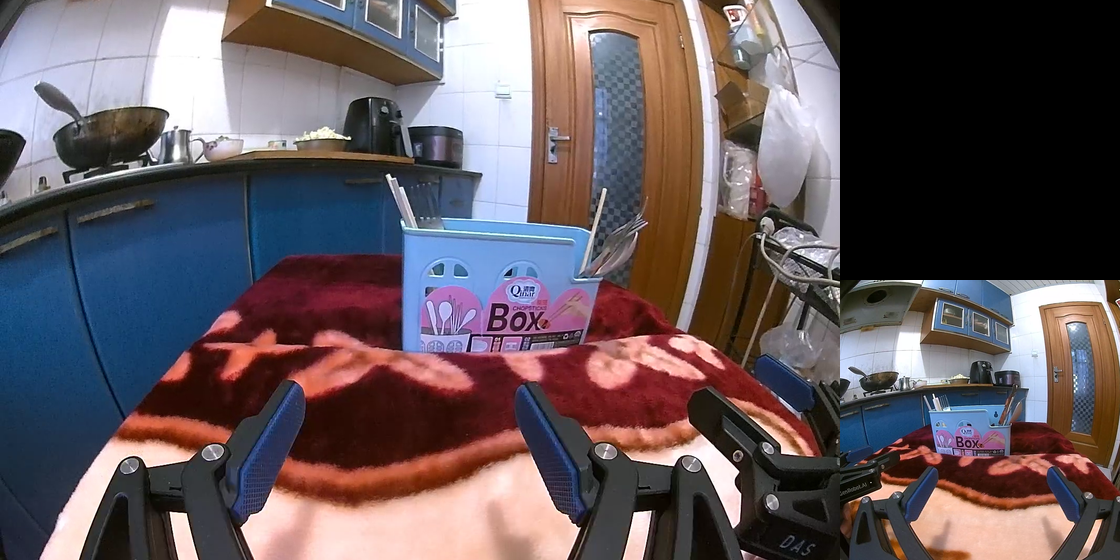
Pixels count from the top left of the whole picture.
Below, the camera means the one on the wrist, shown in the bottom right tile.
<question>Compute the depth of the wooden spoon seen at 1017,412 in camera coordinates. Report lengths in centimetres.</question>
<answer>25cm from the camera.</answer>
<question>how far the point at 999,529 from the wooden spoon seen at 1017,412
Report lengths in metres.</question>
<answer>I'd say 0.20m.</answer>
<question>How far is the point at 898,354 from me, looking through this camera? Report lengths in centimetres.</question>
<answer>The camera is 96cm from the point at 898,354.</answer>
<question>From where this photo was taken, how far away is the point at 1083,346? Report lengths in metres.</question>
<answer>0.92m or so.</answer>
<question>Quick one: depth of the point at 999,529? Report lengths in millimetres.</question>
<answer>102mm or so.</answer>
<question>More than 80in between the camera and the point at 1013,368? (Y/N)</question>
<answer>N</answer>
